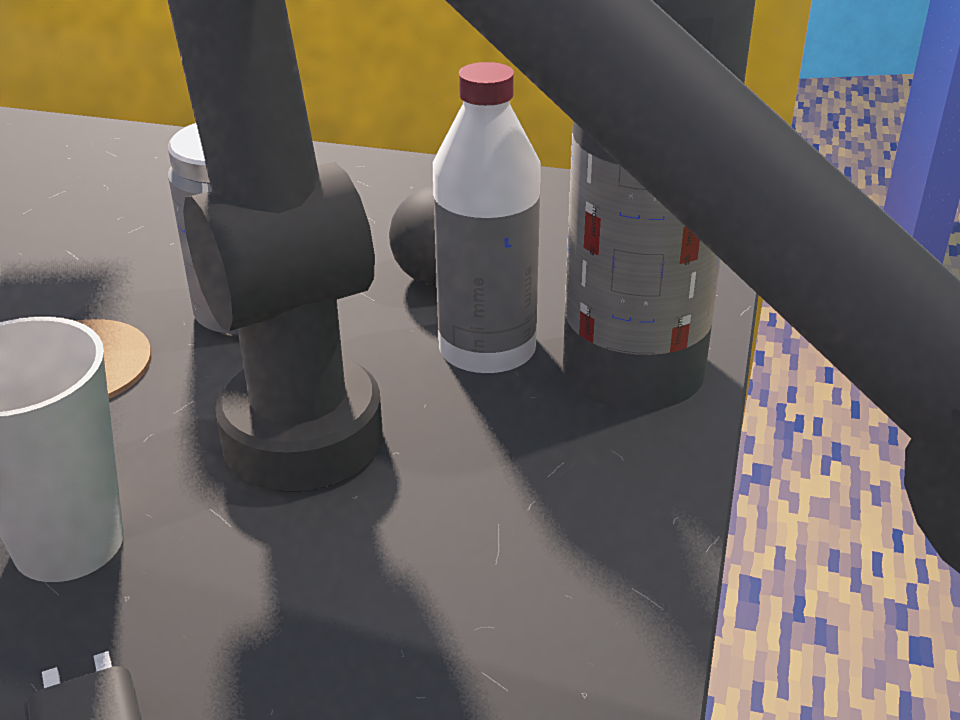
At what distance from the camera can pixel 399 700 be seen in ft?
1.64

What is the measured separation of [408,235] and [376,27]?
40.0 cm

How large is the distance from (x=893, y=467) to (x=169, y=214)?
153.4 cm

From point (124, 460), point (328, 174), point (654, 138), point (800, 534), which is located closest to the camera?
point (654, 138)

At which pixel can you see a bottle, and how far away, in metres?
(486, 228), 0.639 metres

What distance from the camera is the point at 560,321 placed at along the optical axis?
74.4cm

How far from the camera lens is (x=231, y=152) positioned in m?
0.53

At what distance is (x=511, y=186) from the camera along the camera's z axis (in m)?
0.63

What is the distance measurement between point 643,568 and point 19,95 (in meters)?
0.95

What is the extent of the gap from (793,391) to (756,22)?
133.0 centimetres

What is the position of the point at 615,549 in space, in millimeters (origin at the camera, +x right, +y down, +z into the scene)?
(69, 96, 573)

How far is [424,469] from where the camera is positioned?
2.049 feet

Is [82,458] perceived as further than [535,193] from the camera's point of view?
No

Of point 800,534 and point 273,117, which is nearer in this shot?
point 273,117

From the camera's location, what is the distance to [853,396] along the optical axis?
218.4cm

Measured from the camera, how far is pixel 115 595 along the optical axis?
0.55m

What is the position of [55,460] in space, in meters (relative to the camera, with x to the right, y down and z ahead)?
(-0.191, 0.045, 0.510)

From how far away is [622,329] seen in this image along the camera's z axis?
0.64m
